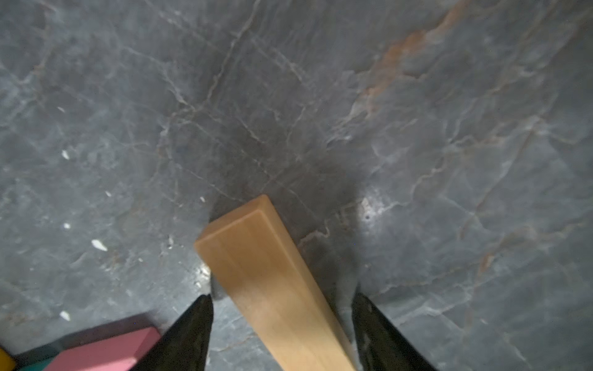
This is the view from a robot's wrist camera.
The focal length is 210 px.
**Question:** Which way is the pink block, left or right of the gripper jaws?
**Answer:** Left

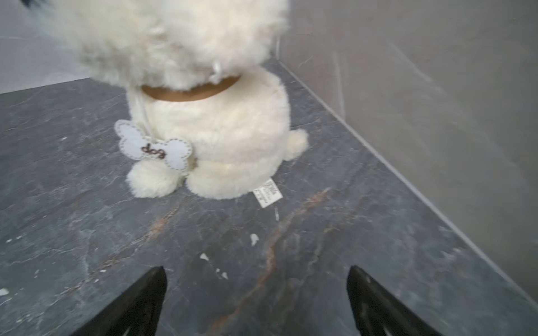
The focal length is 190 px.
**Question:** Which way is the white plush dog, left or right of the gripper jaws?
**Answer:** Left

